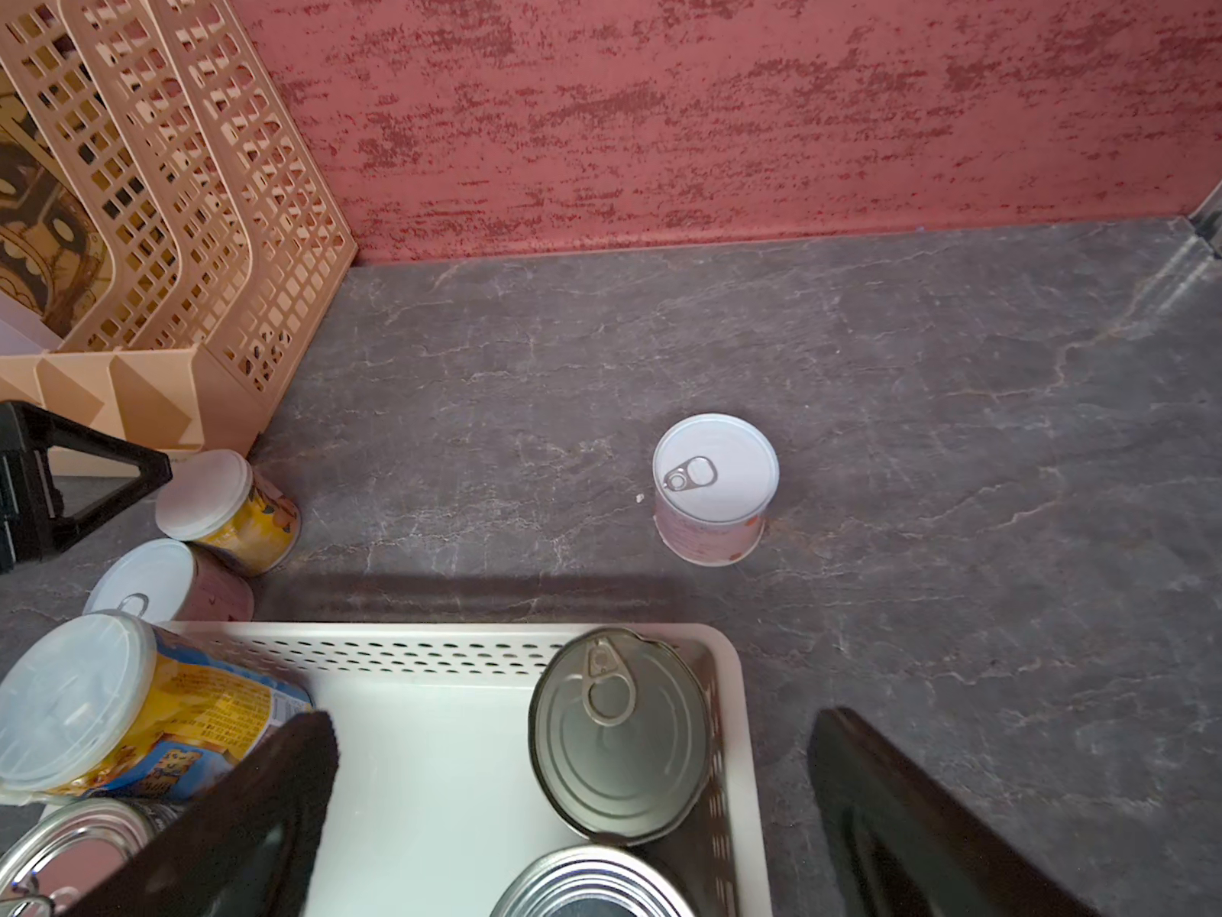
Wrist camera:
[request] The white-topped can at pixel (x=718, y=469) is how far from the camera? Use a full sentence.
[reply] Along the camera's viewing axis, the white-topped can at pixel (x=718, y=469) is 32.0 centimetres out.
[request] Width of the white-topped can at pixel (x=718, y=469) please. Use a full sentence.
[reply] Width-wise, the white-topped can at pixel (x=718, y=469) comes in at 7.1 centimetres.
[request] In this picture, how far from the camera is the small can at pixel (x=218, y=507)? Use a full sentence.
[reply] The distance from the camera to the small can at pixel (x=218, y=507) comes out to 35.4 centimetres.
